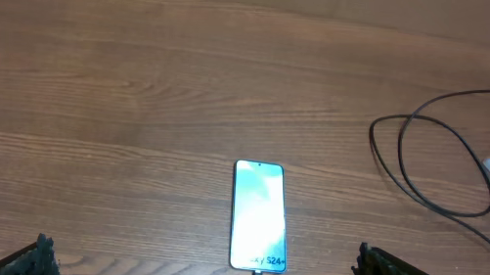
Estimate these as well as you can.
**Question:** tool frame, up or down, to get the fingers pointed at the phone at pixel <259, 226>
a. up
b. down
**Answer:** b

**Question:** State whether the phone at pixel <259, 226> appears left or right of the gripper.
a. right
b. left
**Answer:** a

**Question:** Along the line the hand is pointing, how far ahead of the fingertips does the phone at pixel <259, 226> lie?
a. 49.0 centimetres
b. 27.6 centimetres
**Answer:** b

